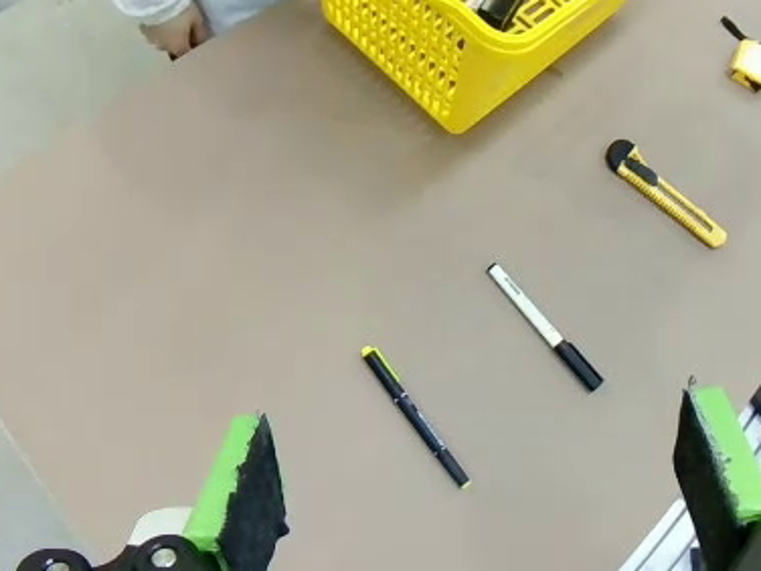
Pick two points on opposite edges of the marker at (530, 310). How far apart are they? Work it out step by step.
Real size ≈ 13.7 cm
Edges: (491, 265), (598, 387)
Apparent size = √((598 - 491)² + (387 - 265)²) = 162 px
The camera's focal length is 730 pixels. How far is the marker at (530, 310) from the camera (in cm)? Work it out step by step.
Depth = focal length × real size / apparent size = 730 × 13.7 / 162 = 61.7 cm
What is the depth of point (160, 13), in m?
0.848
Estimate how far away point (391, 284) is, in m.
0.601
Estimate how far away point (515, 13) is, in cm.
75.1
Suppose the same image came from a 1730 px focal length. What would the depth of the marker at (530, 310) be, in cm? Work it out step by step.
Depth = focal length × real size / apparent size = 1730 × 13.7 / 162 = 146.3 cm
